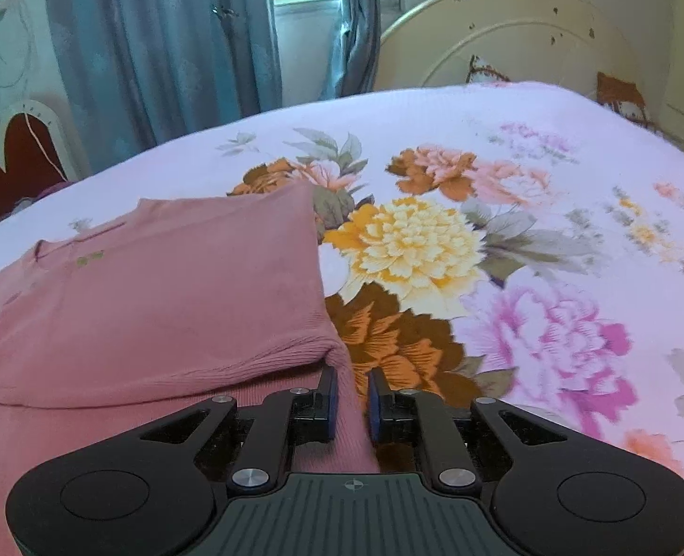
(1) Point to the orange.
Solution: No orange in view.
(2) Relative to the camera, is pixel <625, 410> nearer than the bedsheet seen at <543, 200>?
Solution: Yes.
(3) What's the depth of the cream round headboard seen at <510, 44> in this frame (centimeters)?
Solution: ~112.2 centimetres.
